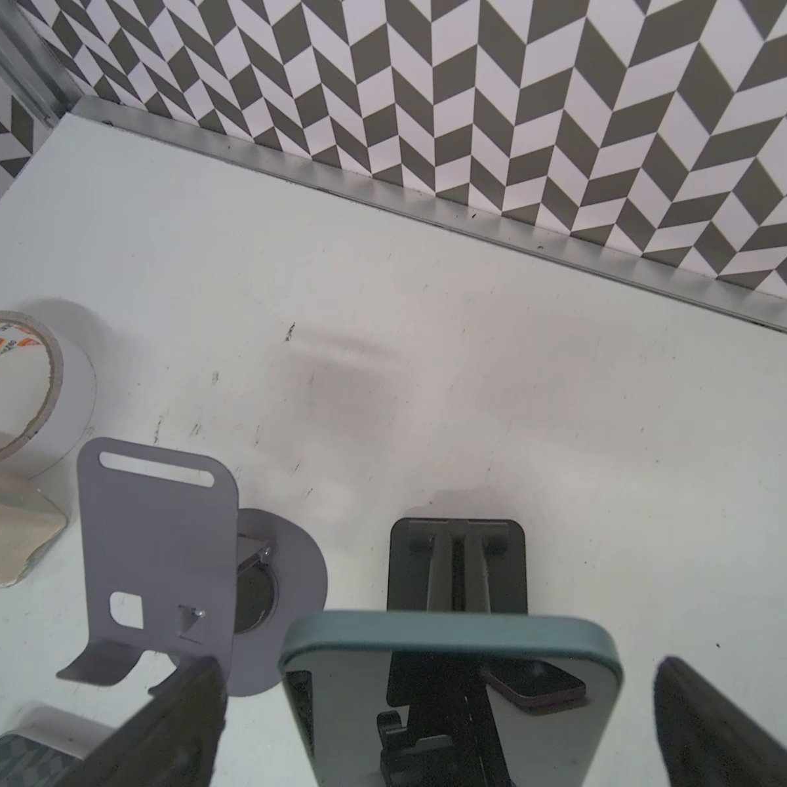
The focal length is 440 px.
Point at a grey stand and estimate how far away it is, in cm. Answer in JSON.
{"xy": [172, 539], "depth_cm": 15.7}
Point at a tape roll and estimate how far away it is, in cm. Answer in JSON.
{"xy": [1, 342], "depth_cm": 27.3}
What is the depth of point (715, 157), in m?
0.234
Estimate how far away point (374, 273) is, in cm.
29.5
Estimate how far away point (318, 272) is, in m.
0.295
